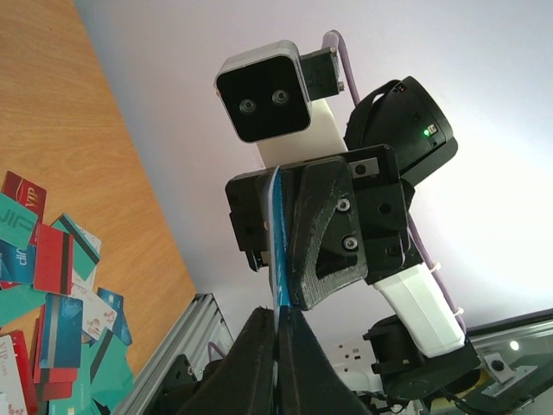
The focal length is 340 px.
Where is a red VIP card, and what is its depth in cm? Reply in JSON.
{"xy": [29, 194], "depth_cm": 42.6}
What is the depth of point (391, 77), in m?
0.662
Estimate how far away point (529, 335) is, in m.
0.734
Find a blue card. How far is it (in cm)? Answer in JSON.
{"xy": [18, 261], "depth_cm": 38.0}
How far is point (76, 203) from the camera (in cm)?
49.8
